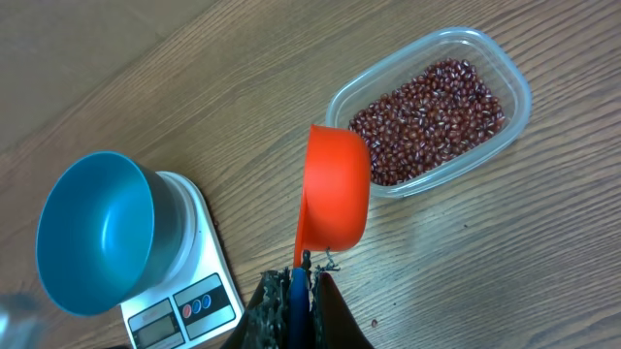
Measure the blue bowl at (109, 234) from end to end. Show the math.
Physical size: about 16.8 cm
Edge pixels: (65, 311), (143, 167)
Size in pixels = sqrt((143 - 65)^2 + (311 - 167)^2) = 164 px
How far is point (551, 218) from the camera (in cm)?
28.1
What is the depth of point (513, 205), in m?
0.29
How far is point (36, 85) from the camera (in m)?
0.49
